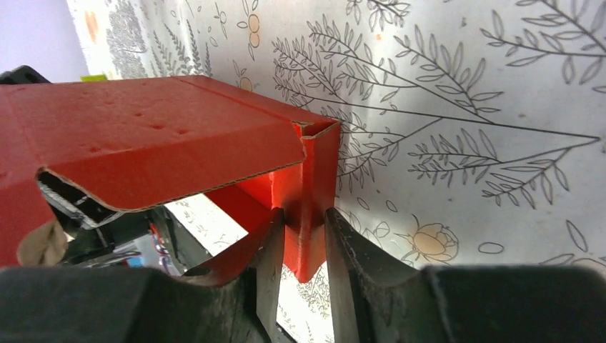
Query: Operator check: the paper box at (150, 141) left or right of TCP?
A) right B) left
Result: B)
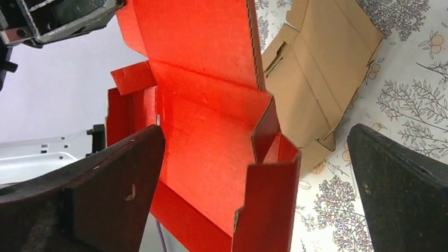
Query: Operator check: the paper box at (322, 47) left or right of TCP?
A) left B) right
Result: B)
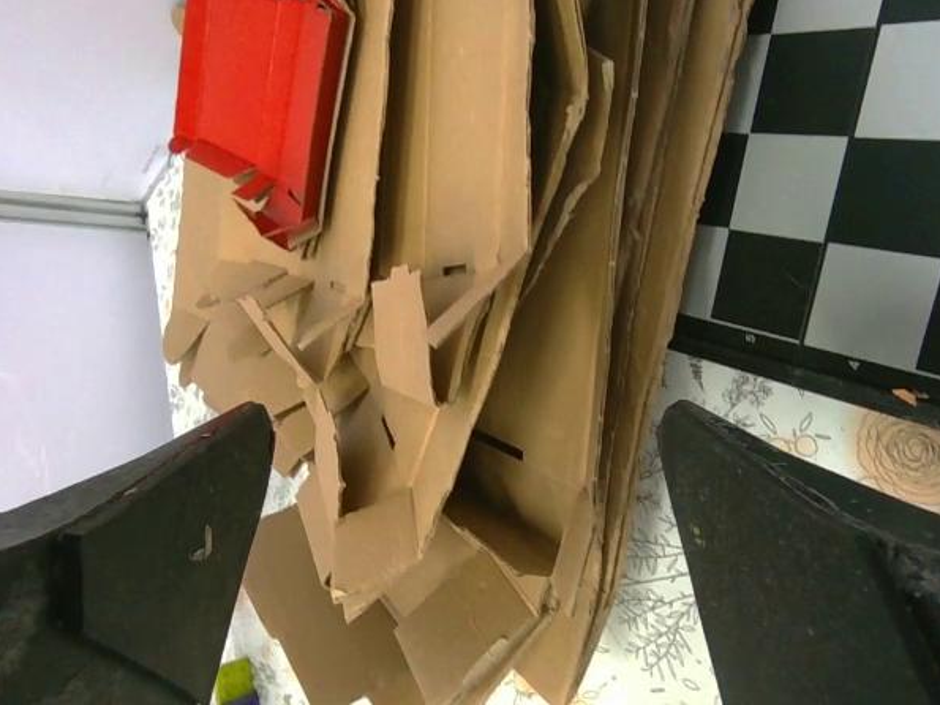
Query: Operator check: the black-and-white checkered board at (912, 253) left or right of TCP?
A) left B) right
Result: B)
